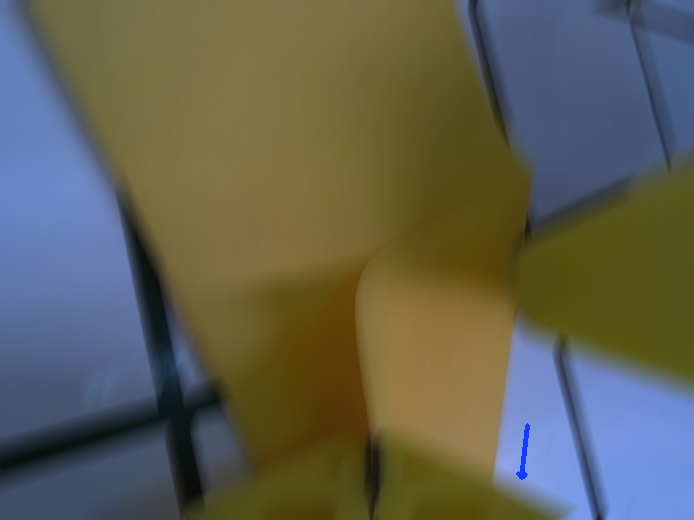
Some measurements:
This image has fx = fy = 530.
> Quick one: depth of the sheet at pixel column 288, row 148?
roughly 10.3 cm
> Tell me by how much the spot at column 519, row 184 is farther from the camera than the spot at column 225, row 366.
roughly 5.2 cm
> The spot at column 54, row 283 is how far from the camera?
roughly 7.7 cm
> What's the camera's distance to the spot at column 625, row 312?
roughly 7.4 cm
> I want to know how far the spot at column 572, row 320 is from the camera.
roughly 8.0 cm
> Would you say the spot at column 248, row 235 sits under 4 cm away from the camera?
no
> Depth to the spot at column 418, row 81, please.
roughly 12.7 cm
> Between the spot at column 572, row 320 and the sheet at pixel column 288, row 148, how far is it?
roughly 6.0 cm
